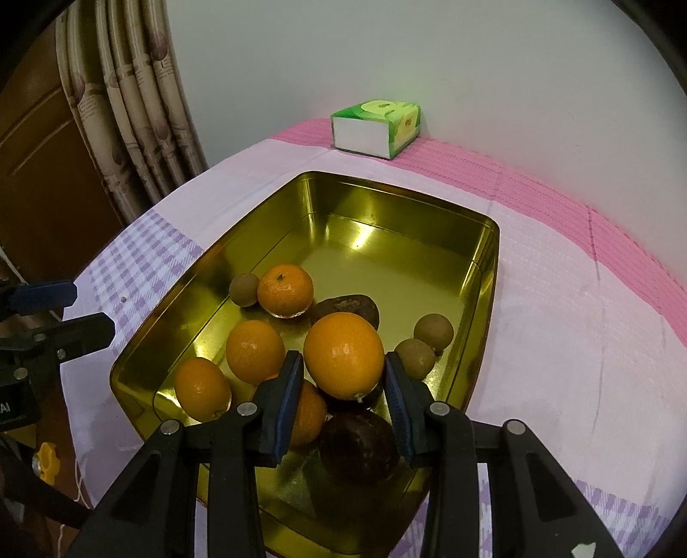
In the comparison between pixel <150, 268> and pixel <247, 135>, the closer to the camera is pixel <150, 268>.
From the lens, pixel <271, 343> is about 143 mm away.
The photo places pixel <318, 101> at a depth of 452 mm.
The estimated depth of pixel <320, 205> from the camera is 245 mm.
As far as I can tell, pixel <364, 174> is 307 mm from the camera.
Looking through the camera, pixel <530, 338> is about 158 mm away.
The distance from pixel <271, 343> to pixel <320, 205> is 152 mm.
